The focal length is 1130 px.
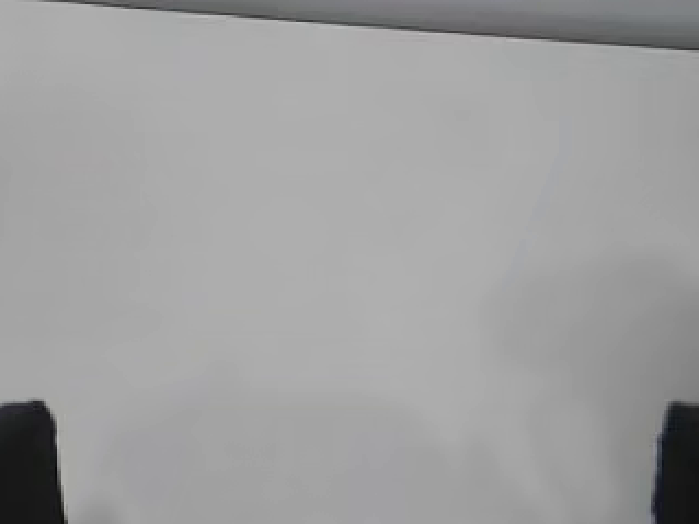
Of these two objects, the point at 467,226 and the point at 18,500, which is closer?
the point at 18,500

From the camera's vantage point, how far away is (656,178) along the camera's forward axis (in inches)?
16.72

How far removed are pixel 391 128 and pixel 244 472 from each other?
132 millimetres

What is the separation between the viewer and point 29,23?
319mm

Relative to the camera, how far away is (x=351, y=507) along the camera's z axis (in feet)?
1.005

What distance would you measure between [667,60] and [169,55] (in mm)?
217

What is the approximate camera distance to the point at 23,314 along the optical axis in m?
0.282

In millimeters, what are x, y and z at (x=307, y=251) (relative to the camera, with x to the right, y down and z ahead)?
(-12, -3, 334)

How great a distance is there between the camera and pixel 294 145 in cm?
34.9

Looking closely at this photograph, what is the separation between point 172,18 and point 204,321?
0.328ft

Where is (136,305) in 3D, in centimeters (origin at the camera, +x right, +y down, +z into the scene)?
(-5.6, 1.1, 29.9)

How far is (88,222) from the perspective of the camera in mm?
301

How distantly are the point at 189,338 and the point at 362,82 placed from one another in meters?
0.118

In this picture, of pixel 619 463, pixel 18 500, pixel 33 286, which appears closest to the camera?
pixel 18 500

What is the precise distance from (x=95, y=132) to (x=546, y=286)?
0.156m

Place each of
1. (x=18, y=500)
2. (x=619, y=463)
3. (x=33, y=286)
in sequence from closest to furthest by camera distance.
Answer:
1. (x=18, y=500)
2. (x=33, y=286)
3. (x=619, y=463)

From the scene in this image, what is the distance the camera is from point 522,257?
1.238 ft

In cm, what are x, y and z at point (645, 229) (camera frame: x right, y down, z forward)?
(10.8, -1.2, 41.2)

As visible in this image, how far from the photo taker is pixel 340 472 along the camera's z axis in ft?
1.014

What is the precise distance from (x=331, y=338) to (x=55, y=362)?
8.1 centimetres

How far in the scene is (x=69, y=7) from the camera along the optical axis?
32.9 centimetres

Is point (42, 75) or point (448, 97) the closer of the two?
point (42, 75)

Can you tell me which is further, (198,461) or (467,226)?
(467,226)
